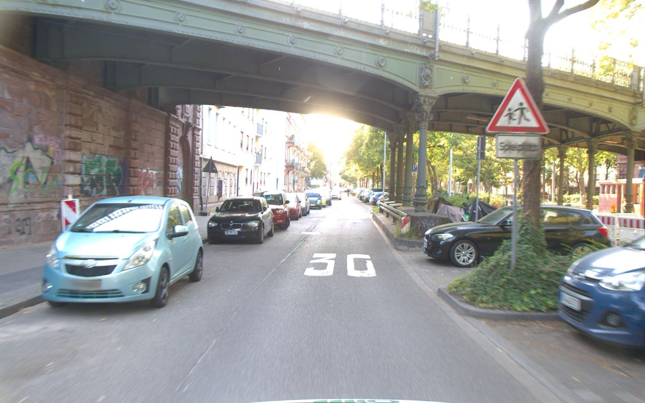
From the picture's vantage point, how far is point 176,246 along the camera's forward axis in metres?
8.41

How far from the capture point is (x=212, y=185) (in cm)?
3201

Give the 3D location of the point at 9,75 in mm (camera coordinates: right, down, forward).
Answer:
(-7261, -2674, 12370)

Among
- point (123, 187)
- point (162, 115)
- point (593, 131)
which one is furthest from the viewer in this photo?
point (593, 131)

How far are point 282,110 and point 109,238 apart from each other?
1962 cm

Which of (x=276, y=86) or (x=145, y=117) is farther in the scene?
(x=276, y=86)

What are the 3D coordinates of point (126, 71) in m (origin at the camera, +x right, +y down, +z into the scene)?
(-7.14, -4.29, 19.21)

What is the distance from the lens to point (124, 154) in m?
18.9

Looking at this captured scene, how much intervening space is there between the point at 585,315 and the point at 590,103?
20621mm

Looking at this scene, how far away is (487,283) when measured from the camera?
7.58 m

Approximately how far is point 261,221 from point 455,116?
49.8 feet

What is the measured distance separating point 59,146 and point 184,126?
36.6ft

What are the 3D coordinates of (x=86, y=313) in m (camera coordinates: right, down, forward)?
(-3.24, 1.48, 7.28)

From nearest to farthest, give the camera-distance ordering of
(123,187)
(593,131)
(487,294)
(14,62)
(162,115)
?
(487,294) → (14,62) → (123,187) → (162,115) → (593,131)

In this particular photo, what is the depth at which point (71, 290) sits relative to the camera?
6916 mm

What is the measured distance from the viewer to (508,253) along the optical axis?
8.26 meters

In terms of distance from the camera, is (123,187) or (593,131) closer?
(123,187)

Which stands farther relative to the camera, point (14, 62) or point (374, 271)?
point (14, 62)

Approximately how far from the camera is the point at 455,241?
40.8 ft

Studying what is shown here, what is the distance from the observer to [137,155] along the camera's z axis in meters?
19.6

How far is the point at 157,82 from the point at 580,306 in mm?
17418

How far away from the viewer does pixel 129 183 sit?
62.6 feet

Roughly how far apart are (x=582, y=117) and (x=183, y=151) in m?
20.3
